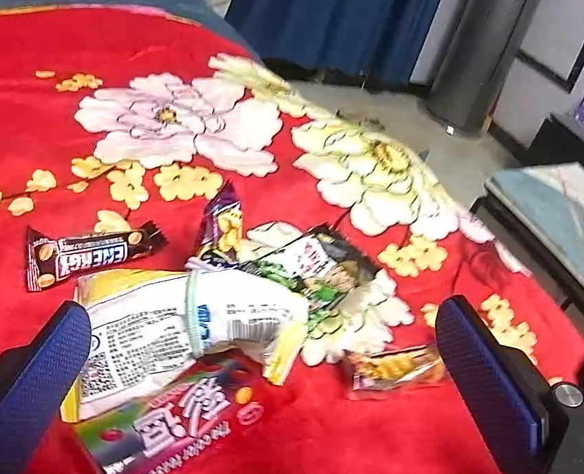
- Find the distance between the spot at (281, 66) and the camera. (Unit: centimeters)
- It's about 195.6 cm away.
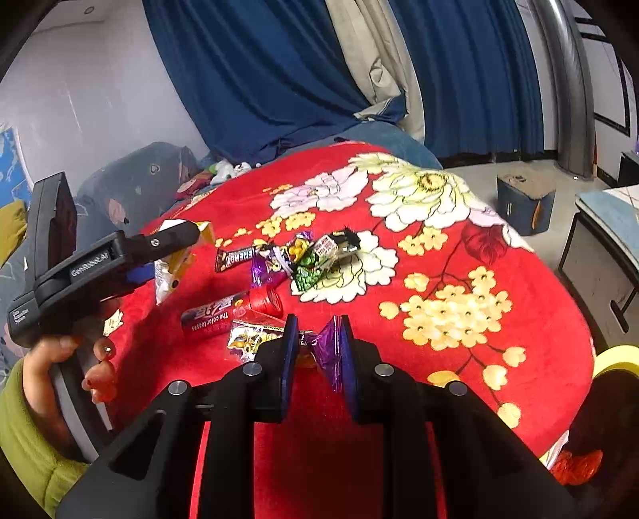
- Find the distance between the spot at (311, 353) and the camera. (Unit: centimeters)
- It's about 11.9 cm away.
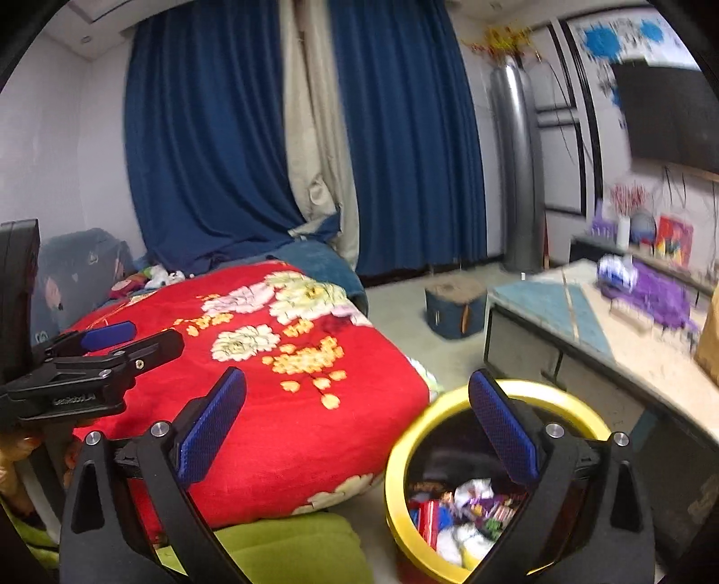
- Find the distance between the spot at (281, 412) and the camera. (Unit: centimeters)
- It's about 23.8 cm away.
